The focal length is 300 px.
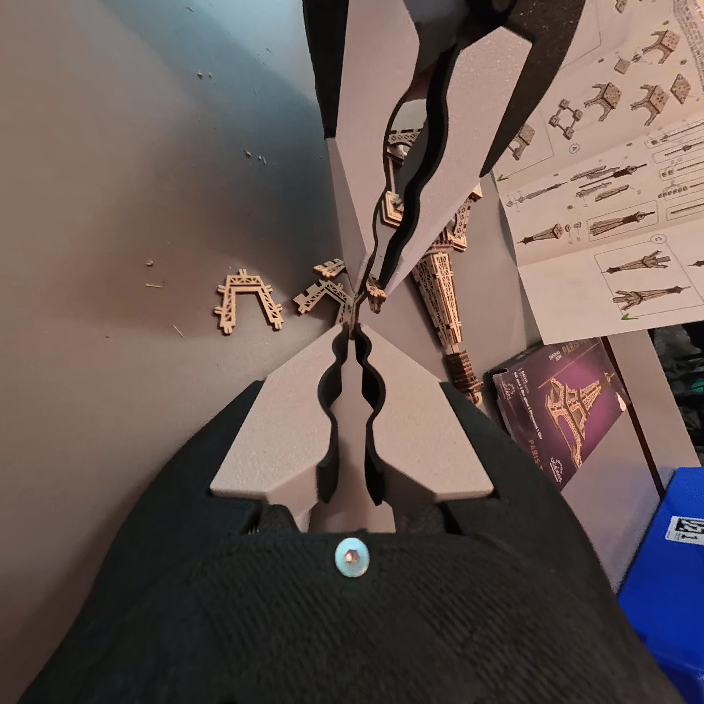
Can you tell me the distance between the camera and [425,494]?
64 mm

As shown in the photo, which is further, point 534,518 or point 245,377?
point 245,377

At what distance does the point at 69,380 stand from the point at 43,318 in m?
0.024

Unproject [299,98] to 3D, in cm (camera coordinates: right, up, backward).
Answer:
(-3.5, 16.6, -19.3)

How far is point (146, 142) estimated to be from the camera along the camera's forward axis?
137 mm

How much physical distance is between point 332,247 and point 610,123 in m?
0.291

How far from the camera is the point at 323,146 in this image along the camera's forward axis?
0.638 feet

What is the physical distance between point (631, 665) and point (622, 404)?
33.4 centimetres

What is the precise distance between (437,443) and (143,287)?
12.7cm

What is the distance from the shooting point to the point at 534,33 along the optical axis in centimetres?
9.9

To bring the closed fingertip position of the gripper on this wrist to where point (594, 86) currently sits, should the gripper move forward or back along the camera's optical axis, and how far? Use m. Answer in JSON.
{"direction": "forward", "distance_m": 0.115}

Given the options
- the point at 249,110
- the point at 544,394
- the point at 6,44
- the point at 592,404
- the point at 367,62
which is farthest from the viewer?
the point at 592,404

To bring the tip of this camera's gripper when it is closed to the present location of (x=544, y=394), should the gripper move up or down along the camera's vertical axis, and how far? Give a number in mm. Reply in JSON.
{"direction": "down", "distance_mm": 46}

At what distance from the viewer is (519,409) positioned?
0.667ft

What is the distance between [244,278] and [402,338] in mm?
99

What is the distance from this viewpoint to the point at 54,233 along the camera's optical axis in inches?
4.37

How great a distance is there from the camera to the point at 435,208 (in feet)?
0.405

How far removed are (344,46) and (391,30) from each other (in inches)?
0.61

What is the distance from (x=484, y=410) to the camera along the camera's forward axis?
0.211 meters

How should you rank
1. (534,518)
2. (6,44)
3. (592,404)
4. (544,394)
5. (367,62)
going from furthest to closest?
(592,404)
(544,394)
(6,44)
(367,62)
(534,518)

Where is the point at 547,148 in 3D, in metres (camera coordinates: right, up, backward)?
(0.189, 0.196, -0.285)

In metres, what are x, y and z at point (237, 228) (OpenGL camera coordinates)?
(-0.058, 0.062, -0.149)

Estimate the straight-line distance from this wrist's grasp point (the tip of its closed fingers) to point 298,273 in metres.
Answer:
0.042

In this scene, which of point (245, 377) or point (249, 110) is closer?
point (245, 377)

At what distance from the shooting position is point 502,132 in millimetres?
112

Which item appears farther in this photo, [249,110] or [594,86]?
[594,86]

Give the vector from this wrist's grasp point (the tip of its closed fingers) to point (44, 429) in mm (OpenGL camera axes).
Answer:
(-101, -40, 56)
